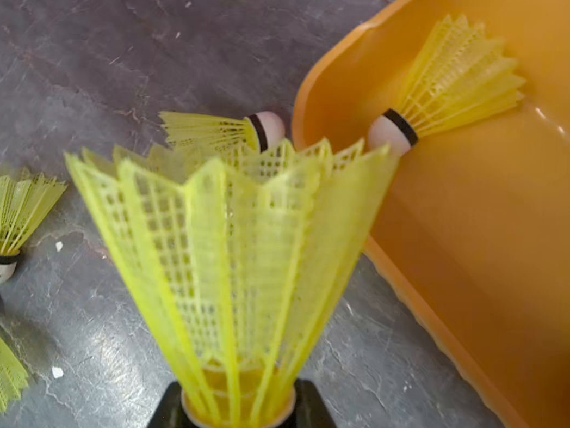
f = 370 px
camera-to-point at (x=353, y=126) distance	9.6 in
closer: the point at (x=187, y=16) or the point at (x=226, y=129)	the point at (x=226, y=129)
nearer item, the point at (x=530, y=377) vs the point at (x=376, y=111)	the point at (x=530, y=377)
